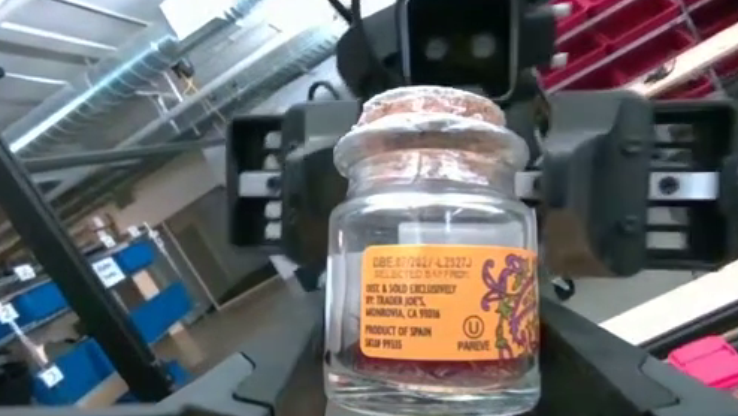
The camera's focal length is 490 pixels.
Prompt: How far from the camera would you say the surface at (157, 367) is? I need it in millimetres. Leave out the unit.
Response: 570

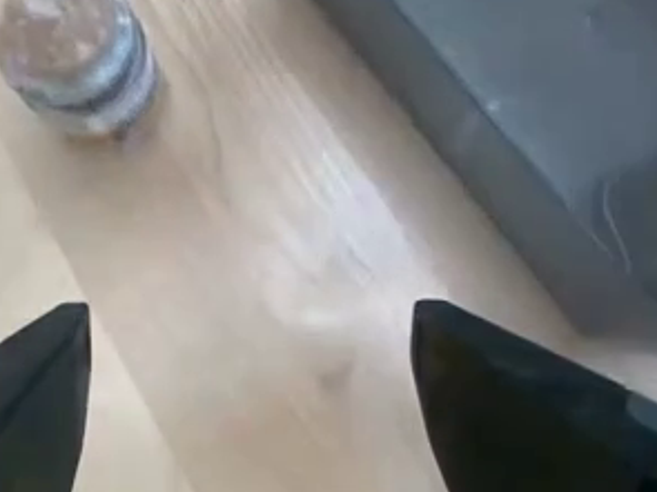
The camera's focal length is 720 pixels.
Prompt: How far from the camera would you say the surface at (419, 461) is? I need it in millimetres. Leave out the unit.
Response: 216

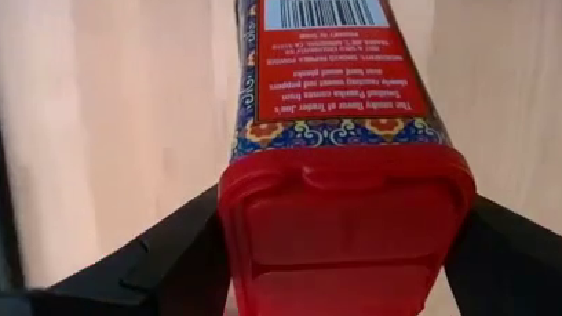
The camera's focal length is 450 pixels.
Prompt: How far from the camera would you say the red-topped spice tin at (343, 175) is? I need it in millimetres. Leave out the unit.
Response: 76

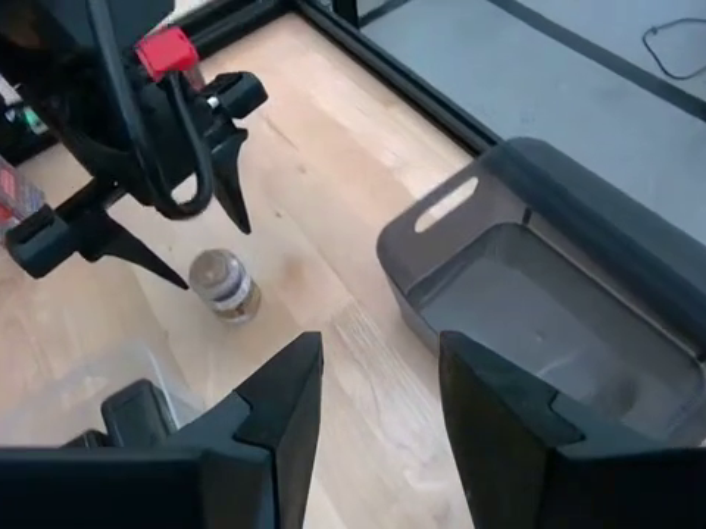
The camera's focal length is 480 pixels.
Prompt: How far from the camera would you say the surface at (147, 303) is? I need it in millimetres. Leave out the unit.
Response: 394

